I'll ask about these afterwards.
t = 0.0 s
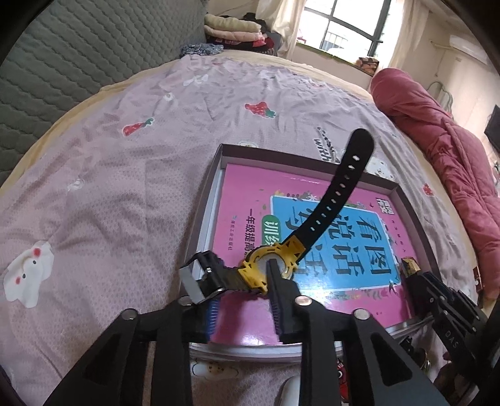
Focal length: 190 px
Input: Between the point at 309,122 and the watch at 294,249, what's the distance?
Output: 0.351 m
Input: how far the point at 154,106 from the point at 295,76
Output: 0.644 m
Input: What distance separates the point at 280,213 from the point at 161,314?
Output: 0.165 m
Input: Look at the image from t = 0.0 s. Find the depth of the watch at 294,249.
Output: 0.159 m
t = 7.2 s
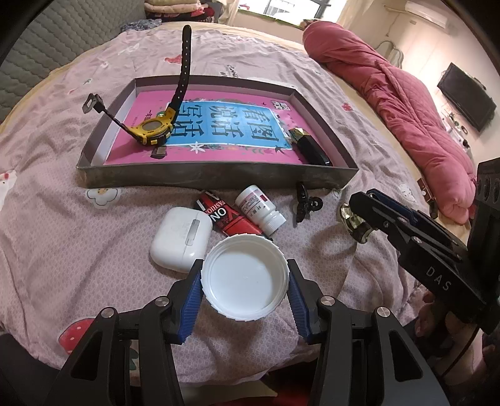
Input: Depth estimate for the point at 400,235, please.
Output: 0.098 m
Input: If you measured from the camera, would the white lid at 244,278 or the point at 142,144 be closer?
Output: The white lid at 244,278
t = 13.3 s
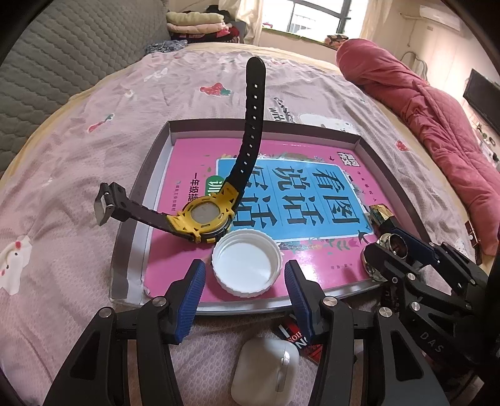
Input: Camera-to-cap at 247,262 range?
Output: 0.138 m
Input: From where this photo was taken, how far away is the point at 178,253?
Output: 0.147 m
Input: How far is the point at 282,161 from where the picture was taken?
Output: 0.233 m
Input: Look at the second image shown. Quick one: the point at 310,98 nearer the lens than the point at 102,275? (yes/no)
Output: No
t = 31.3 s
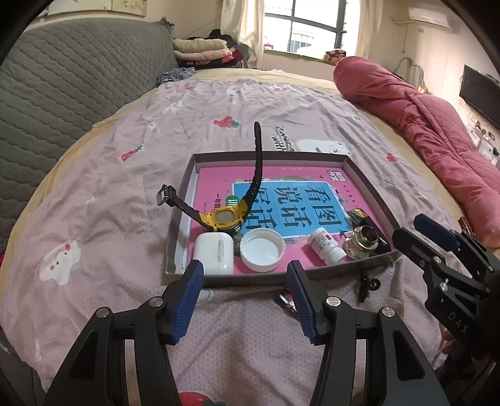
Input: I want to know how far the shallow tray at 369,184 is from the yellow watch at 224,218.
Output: 0.251 m
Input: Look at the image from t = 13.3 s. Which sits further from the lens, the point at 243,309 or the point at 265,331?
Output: The point at 265,331
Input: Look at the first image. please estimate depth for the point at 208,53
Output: 0.889 m
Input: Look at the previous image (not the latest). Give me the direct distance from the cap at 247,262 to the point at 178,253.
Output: 0.056 m
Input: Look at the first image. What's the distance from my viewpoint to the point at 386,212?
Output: 0.246 m
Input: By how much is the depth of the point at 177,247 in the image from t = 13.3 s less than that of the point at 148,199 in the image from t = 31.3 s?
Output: 0.127 m
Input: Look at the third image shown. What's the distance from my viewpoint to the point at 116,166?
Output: 0.199 m
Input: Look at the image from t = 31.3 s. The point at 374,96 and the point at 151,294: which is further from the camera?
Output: The point at 374,96
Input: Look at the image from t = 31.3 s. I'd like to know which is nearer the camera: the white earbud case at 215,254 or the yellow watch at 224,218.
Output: The white earbud case
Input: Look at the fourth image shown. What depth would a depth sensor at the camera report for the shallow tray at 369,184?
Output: 0.283 m
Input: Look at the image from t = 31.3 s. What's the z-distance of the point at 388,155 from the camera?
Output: 0.427 m
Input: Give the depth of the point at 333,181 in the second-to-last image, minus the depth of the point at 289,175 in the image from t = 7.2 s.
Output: 0.036 m
